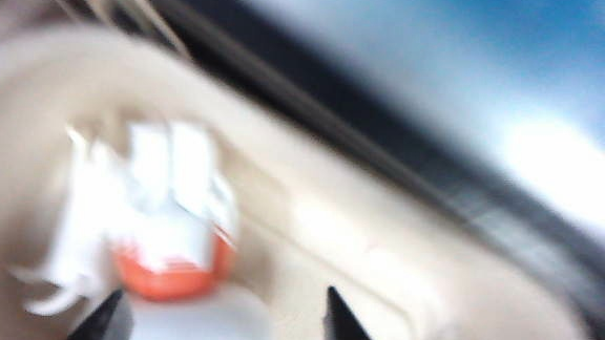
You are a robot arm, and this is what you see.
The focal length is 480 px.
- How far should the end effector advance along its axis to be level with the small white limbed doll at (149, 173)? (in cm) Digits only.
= 5.4
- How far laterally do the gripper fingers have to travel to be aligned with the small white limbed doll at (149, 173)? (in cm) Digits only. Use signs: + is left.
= 3.2
